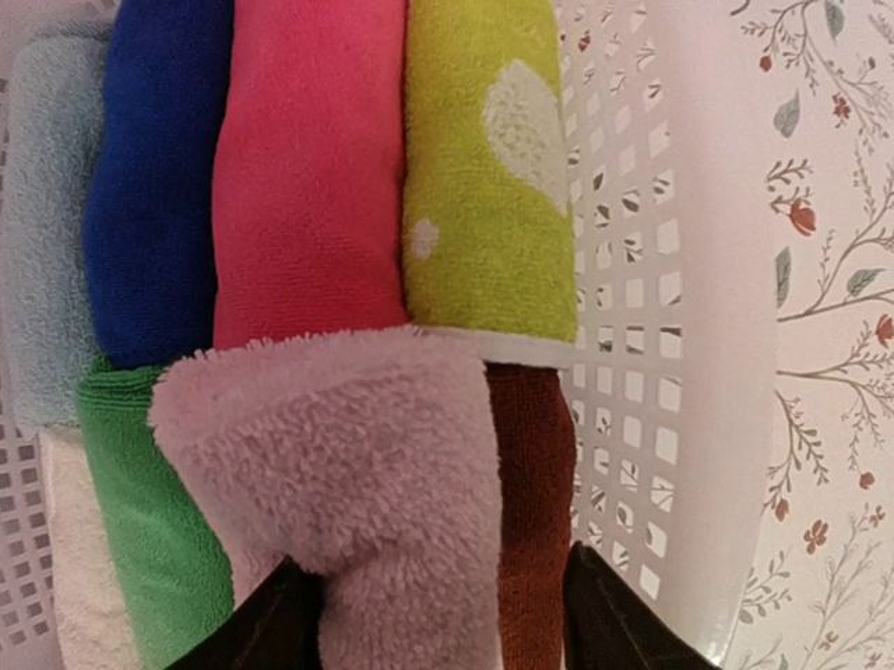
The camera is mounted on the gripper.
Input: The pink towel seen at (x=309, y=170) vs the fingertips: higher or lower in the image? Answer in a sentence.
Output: In the image, the pink towel seen at (x=309, y=170) appears higher than the fingertips.
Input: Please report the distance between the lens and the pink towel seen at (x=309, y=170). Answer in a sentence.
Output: In camera coordinates, the pink towel seen at (x=309, y=170) has a depth of 11.1 centimetres.
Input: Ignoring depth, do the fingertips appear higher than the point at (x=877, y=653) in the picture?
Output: Yes.
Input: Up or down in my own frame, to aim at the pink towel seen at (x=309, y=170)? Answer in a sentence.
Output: In image space, the end effector points at the pink towel seen at (x=309, y=170) after moving up.
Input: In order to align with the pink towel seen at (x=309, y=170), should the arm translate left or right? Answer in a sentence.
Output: Compared with the jaws, the pink towel seen at (x=309, y=170) is off to the left.
